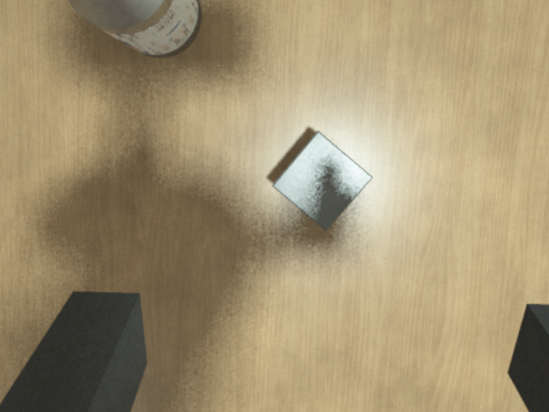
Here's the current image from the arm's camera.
Compute the norm of the vector from the block at (322, 180) to the point at (98, 205). In cm, please.
17.3

Checking: how far is the block at (322, 180) from my camera right now in cm?
33.1

What distance is the point at (404, 49) from the camera at in cm?
36.5

How far away does the point at (12, 181) sit from the point where this was shot in cm?
38.7

How far does the camera sit from the point at (362, 150) in cm?
37.4

How far is the point at (98, 205) from me, looking through this camera in cm?
38.6

How far into the scene is the point at (464, 174), counting from the camera in cm?
37.3

In three-dimensional space, how far apart are the point at (12, 181) and the point at (464, 174) in cm?
33.5

